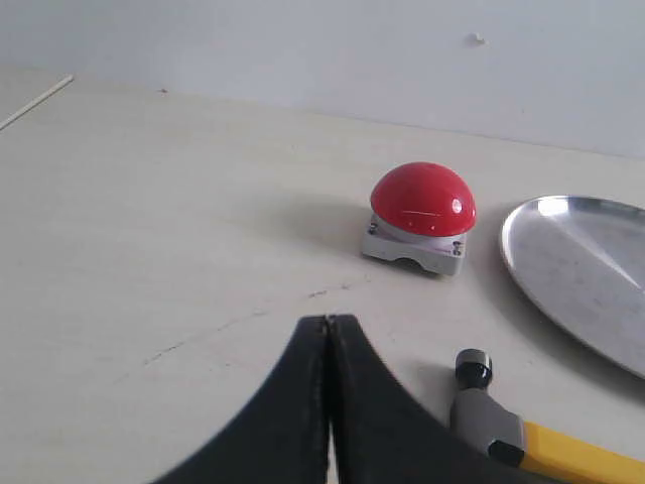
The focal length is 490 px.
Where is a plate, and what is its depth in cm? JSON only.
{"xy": [585, 273], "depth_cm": 45.5}
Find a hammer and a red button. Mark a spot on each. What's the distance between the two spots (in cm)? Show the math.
Hammer: at (494, 425), depth ≈ 27.9 cm
Red button: at (422, 214), depth ≈ 40.7 cm
Offset across the image ≈ 12.0 cm
Depth offset = 40.7 - 27.9 = 12.8 cm
Straight-line distance = sqrt(offset across the image^2 + depth offset^2) = sqrt(12.0^2 + 12.8^2) = 17.5 cm
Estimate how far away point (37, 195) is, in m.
0.45
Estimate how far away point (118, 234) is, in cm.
42.2
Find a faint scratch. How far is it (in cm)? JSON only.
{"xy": [258, 315], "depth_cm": 36.4}
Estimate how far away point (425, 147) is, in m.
0.64
